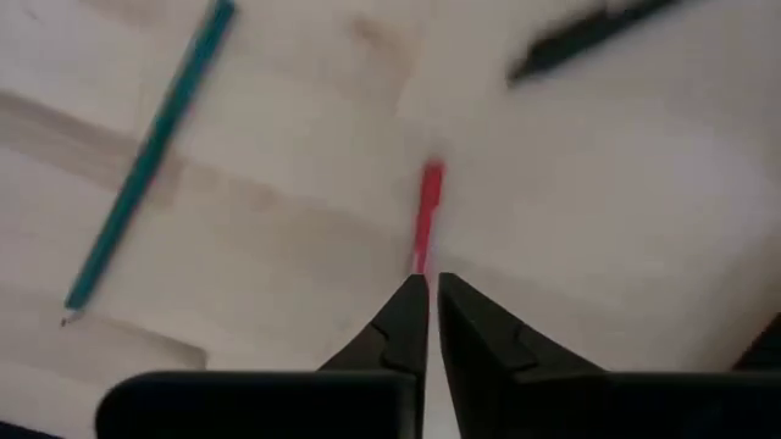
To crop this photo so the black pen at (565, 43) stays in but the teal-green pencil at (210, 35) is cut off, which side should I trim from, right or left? left
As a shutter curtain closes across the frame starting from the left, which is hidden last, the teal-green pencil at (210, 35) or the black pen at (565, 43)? the black pen
